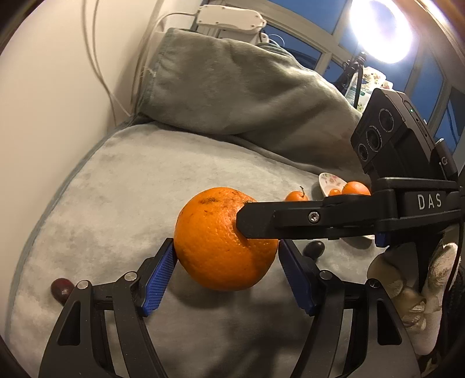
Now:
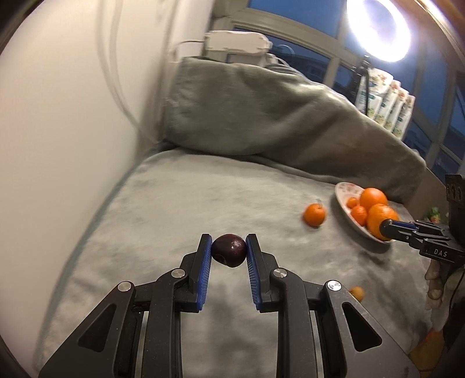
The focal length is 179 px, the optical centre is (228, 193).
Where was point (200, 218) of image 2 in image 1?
[169, 198]
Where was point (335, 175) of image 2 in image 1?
[318, 165]
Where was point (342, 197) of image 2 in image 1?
[324, 188]
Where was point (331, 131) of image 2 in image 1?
[318, 119]
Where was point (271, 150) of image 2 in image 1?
[252, 132]
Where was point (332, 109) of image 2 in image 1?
[322, 97]
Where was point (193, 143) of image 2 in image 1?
[169, 118]
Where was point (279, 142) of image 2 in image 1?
[262, 123]
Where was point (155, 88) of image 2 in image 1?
[136, 58]
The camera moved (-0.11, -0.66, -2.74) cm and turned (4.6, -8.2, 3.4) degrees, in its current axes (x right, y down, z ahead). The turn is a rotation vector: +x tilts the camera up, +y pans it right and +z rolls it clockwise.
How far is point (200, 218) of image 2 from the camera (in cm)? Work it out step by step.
Same point in image 1: (169, 198)
Lens distortion: small
Without the rotation = (169, 198) rotated by (-4.6, 8.2, -3.4) degrees = (197, 215)
Shift in x = 197 - 200 = -3 px, too small to triangulate
Depth ≈ 22.2 cm
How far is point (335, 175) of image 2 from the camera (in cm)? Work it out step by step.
Same point in image 1: (318, 165)
Lens distortion: too large to triangulate
Depth ≈ 39.1 cm
